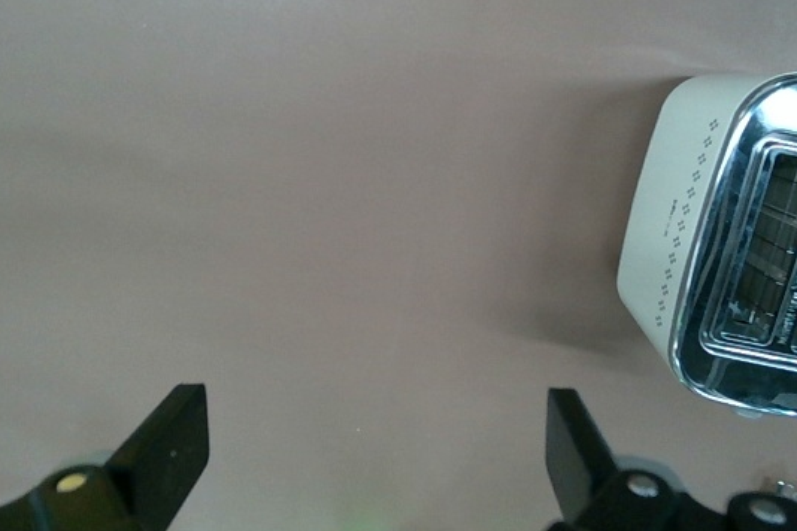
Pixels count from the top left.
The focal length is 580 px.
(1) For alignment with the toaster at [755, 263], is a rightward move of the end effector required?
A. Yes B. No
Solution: A
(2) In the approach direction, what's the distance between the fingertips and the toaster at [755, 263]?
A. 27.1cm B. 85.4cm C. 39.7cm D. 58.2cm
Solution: A
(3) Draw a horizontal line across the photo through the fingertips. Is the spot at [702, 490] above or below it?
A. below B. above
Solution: A
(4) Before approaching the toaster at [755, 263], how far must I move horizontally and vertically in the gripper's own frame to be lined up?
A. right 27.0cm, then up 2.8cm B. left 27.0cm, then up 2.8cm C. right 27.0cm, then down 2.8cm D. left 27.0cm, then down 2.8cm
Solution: C
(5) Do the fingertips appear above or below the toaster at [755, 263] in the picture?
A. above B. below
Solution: B
